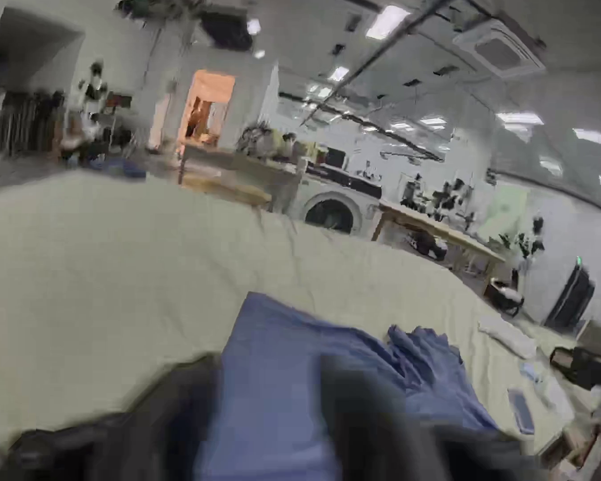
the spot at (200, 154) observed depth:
165.1 cm
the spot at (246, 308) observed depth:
46.5 cm
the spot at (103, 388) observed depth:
20.7 cm
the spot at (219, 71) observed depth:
543.6 cm
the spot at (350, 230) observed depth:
187.2 cm
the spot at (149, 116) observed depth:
485.8 cm
